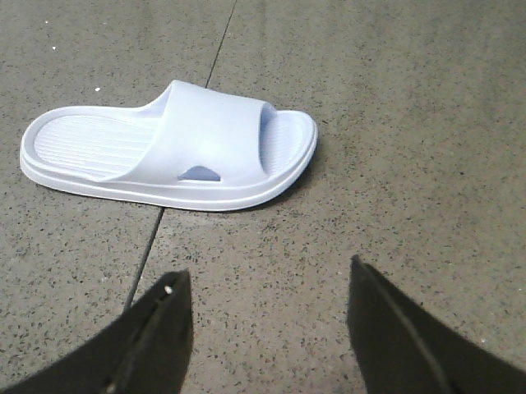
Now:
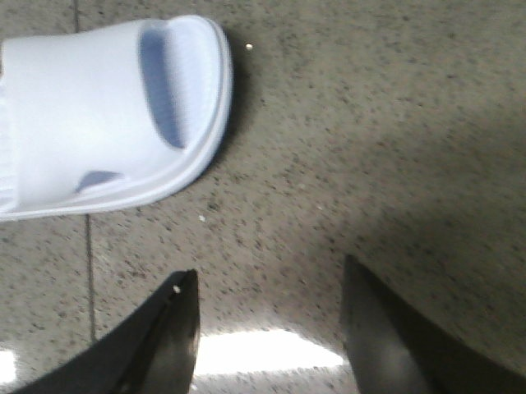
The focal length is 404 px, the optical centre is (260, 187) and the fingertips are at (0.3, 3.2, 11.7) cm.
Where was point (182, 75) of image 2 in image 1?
[276, 141]
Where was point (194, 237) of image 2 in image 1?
[249, 243]
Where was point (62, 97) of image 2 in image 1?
[202, 117]
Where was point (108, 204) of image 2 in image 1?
[189, 201]
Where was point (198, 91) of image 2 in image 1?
[287, 150]
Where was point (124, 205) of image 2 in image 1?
[199, 207]
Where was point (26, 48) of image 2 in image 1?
[188, 87]
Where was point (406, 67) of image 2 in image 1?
[430, 181]
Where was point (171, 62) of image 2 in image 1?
[270, 133]
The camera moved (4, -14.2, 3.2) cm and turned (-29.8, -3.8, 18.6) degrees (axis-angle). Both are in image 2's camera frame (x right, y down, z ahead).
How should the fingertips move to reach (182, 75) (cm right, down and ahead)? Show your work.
In image 1: (276, 141)
Lens distortion: small
Without the rotation = (276, 141) rotated by (29.8, 3.8, -18.6) degrees = (251, -115)
Disparity in y = -115 - 75 = -190 px
Pixels from centre = -115 - 187 = -302 px
Depth = (focal length · move down - pixels from centre · move ahead) / disparity = (404 · (-14.2) - (-302) · 3.2) / (-190) = (-5736.8 - (-966.4)) / (-190) = -4770.4 / (-190) = 25.1 cm
Right of the camera = (x - centre x) · depth / focal length = (182 - 260) · 25.1 / 404 = -4.8 cm
Down from the camera = (y - centre y) · depth / focal length = (75 - 187) · 25.1 / 404 = -7.0 cm
From the fingertips = (right, down, depth) - fingertips = (-4.8, -7.0, 25.1) - (0.3, 3.2, 11.7) = (-5.1, -10.2, 13.4) cm
Between the fingers? no
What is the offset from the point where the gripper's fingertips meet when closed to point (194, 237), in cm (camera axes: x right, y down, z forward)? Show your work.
In image 1: (249, 243)
Lens distortion: small
Without the rotation = (249, 243) rotated by (29.8, 3.8, -18.6) degrees = (260, 24)
Disparity in y = 24 - 237 = -213 px
Pixels from centre = 24 - 187 = -163 px
Depth = (focal length · move down - pixels from centre · move ahead) / disparity = (404 · (-14.2) - (-163) · 3.2) / (-213) = (-5736.8 - (-521.6)) / (-213) = -5215.2 / (-213) = 24.5 cm
Right of the camera = (x - centre x) · depth / focal length = (194 - 260) · 24.5 / 404 = -4.0 cm
Down from the camera = (y - centre y) · depth / focal length = (237 - 187) · 24.5 / 404 = 3.0 cm
From the fingertips = (right, down, depth) - fingertips = (-4.0, 3.0, 24.5) - (0.3, 3.2, 11.7) = (-4.3, -0.2, 12.8) cm
Between the fingers? no
